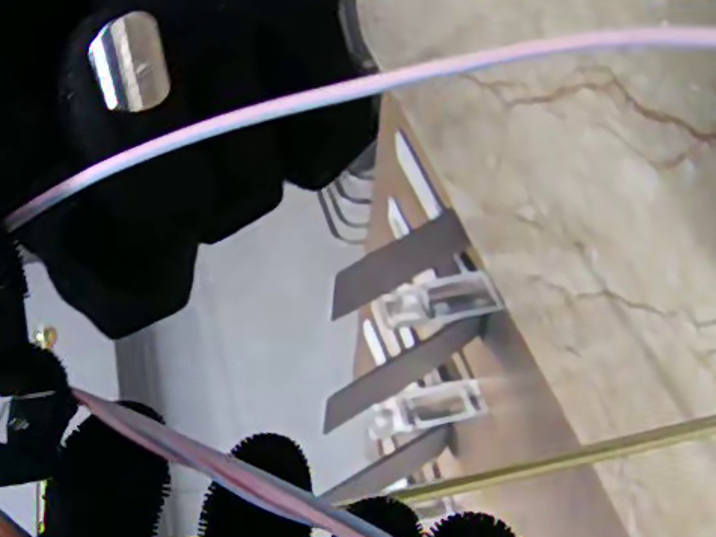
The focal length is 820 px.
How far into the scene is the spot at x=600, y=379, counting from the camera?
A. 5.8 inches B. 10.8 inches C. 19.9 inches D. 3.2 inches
C.
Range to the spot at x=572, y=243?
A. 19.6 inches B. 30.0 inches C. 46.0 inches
A.
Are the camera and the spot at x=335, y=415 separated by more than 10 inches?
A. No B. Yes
B.
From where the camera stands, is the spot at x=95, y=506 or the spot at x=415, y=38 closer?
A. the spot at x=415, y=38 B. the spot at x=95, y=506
B.
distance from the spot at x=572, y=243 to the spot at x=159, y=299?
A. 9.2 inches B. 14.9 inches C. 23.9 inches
B.
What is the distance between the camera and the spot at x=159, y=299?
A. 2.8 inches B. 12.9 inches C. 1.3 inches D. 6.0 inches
D.
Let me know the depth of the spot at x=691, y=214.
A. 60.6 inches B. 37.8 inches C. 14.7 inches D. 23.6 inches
C.
